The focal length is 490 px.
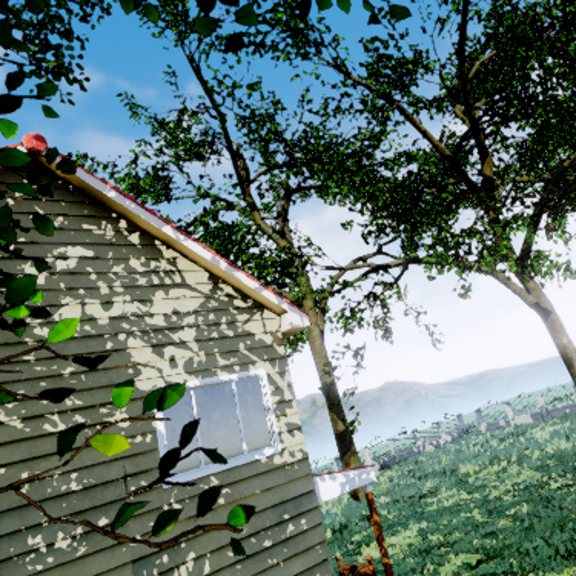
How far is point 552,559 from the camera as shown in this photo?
11.5m

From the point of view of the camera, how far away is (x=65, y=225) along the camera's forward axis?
8.23 m

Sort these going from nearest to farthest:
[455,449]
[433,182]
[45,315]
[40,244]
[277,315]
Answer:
[45,315] → [40,244] → [277,315] → [433,182] → [455,449]

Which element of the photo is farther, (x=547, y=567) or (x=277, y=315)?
(x=547, y=567)

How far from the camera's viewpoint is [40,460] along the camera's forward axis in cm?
711

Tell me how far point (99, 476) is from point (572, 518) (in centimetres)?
1381

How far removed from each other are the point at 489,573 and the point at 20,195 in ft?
43.8

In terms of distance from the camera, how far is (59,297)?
7.84 meters

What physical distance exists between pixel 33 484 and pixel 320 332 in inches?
955

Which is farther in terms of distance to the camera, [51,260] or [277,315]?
[277,315]

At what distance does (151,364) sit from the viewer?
8228 millimetres

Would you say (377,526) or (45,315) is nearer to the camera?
(45,315)

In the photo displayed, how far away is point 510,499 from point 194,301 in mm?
16472

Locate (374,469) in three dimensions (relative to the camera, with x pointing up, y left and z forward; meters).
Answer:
(-4.16, -2.12, 12.21)

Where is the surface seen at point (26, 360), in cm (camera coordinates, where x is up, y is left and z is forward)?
(-89, 347, 739)

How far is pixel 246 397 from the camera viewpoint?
29.3 ft

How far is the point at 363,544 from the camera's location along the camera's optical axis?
19.4 m

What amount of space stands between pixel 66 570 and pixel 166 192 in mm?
30765

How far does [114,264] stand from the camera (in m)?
8.43

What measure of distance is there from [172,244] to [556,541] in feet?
39.2

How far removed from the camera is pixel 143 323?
837cm

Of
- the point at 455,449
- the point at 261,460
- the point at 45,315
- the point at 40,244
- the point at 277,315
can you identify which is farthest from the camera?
the point at 455,449

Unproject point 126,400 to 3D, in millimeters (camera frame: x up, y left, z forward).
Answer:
(-364, 539, 1855)
